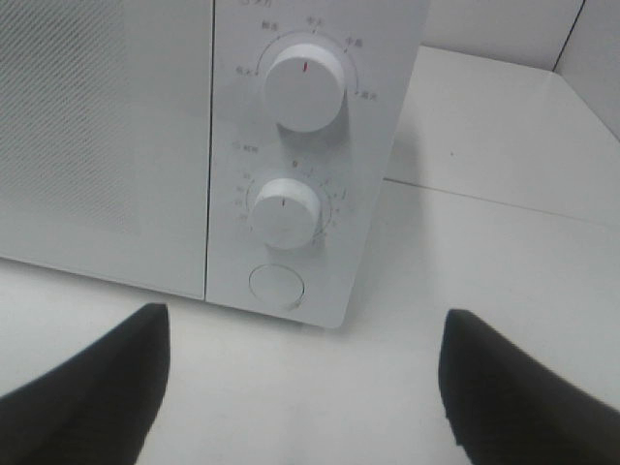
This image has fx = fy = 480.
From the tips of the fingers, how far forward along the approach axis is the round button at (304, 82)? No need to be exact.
12 cm
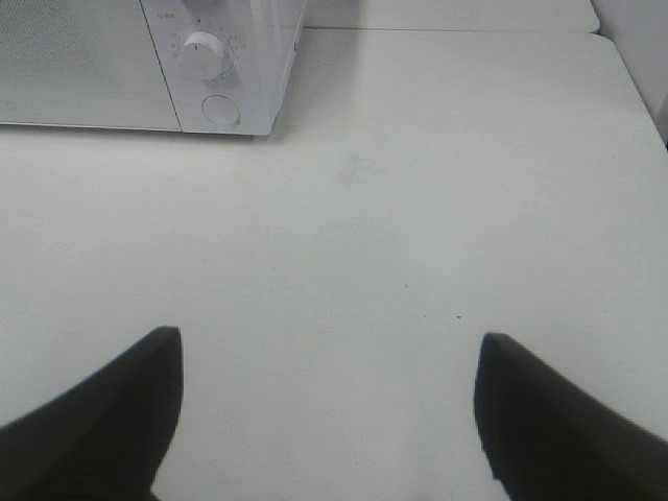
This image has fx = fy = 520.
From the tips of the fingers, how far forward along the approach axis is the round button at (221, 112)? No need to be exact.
42 cm
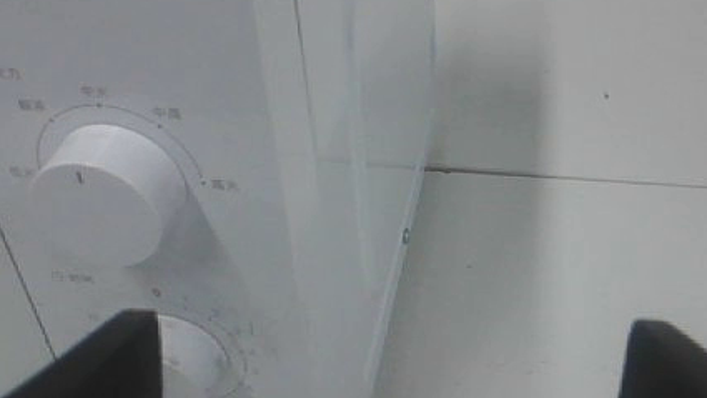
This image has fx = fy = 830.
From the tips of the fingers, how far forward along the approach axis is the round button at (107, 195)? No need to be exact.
10 cm
